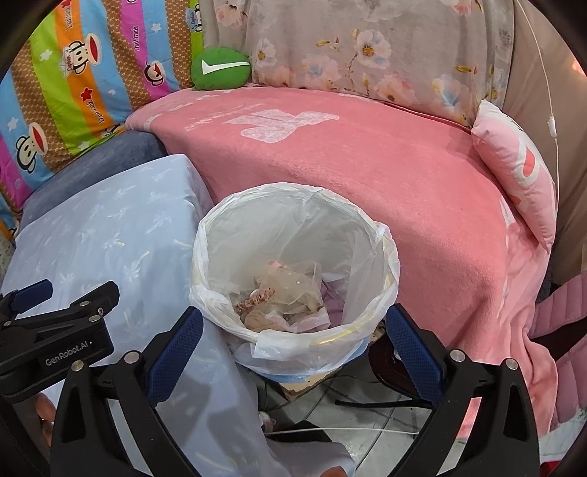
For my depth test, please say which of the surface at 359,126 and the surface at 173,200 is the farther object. the surface at 359,126
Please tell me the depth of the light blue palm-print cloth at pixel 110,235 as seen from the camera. 29.4cm
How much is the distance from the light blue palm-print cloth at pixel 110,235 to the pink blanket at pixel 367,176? 44.1cm
